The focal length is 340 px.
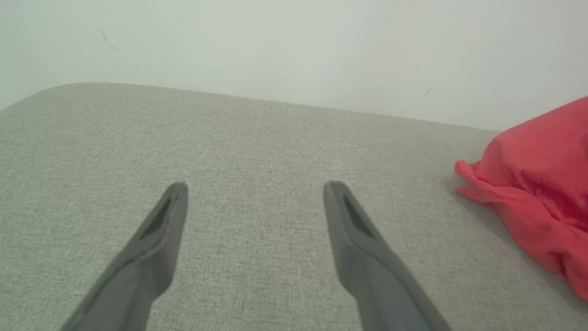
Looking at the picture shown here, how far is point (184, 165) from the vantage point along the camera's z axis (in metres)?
0.288

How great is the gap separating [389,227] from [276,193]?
9.0 cm

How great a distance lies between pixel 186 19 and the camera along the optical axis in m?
0.565

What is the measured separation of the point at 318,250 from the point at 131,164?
17.5 centimetres

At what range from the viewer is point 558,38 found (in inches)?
24.13

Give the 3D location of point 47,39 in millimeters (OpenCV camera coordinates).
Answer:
(-446, -231, 562)

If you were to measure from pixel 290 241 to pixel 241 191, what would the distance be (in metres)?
0.061

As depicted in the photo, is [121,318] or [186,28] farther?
[186,28]

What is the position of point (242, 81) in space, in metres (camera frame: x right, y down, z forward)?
(-0.096, -0.154, 0.621)

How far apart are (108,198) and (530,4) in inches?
26.81

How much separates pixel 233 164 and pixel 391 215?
13.9 centimetres

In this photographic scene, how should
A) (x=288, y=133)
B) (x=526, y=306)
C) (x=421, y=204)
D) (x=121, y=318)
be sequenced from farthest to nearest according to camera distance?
1. (x=288, y=133)
2. (x=421, y=204)
3. (x=526, y=306)
4. (x=121, y=318)

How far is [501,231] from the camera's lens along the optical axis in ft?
0.925

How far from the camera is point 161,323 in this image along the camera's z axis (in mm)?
175

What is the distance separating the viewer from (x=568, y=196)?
25.8 cm

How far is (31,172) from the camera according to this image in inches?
10.07

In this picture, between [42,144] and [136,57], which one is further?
[136,57]

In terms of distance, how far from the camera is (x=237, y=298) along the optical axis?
195 mm

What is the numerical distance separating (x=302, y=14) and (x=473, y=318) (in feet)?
1.661

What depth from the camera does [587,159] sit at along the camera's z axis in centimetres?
26.6

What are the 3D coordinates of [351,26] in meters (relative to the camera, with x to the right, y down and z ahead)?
(0.093, -0.231, 0.587)

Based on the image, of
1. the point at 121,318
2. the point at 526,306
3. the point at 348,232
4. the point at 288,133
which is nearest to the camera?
the point at 121,318

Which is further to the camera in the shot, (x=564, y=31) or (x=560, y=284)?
(x=564, y=31)
